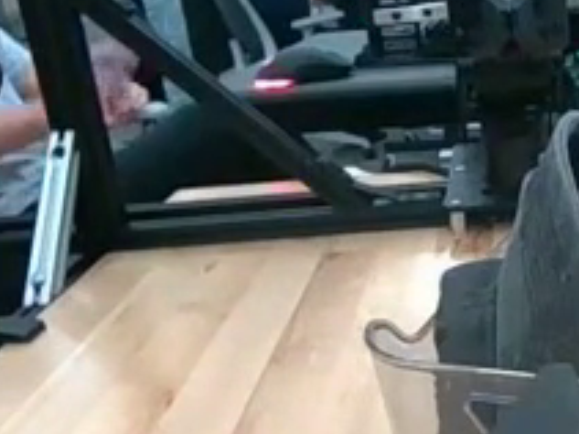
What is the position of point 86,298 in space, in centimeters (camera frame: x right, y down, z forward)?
(-14.7, 6.2, 72.5)

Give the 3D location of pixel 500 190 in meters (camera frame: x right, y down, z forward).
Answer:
(0.178, -0.022, 0.735)

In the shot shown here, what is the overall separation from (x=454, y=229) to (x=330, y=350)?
0.741 feet

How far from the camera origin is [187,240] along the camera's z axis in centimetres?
81.6

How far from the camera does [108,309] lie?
69.2 centimetres

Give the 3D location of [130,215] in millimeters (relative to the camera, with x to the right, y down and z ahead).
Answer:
(-137, 0, 860)

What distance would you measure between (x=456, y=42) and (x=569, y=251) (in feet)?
0.954

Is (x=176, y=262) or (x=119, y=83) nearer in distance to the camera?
(x=176, y=262)

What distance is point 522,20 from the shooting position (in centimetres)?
50.9

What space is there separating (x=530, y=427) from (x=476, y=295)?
288 millimetres

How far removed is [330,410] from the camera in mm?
492

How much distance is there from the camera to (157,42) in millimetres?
763

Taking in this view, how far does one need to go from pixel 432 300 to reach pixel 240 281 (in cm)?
16.3

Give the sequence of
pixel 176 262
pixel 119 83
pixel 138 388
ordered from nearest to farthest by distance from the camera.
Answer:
pixel 138 388
pixel 176 262
pixel 119 83

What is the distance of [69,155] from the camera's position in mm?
795

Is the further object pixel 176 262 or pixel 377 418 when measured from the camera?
pixel 176 262

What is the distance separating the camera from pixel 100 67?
84.4cm

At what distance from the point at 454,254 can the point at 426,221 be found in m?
0.076

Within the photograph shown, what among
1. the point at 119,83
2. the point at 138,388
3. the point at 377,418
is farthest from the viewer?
the point at 119,83

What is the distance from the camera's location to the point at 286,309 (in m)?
0.637

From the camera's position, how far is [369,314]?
609 mm

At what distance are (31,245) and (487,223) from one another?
362 mm
